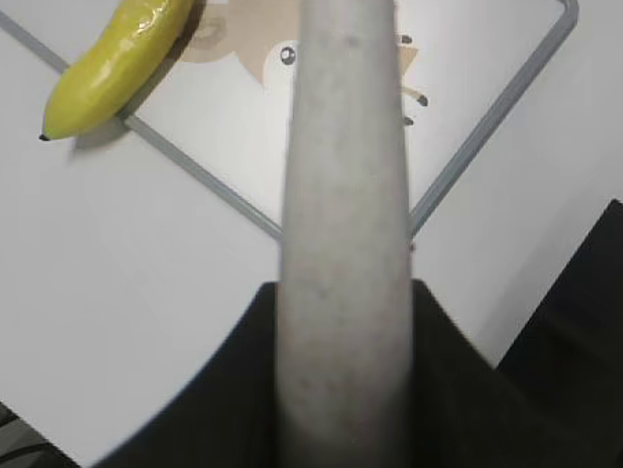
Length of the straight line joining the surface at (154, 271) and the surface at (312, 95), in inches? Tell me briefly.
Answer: The distance of the surface at (154, 271) from the surface at (312, 95) is about 14.0 in.
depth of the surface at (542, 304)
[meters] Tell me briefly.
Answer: The camera sees the surface at (542, 304) at a depth of 0.388 m.
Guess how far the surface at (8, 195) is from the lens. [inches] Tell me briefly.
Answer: The range from the camera to the surface at (8, 195) is 17.6 in.
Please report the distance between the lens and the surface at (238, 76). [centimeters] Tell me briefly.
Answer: The depth of the surface at (238, 76) is 41.7 cm.
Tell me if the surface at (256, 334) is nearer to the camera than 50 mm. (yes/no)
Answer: No
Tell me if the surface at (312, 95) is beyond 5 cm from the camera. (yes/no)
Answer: Yes
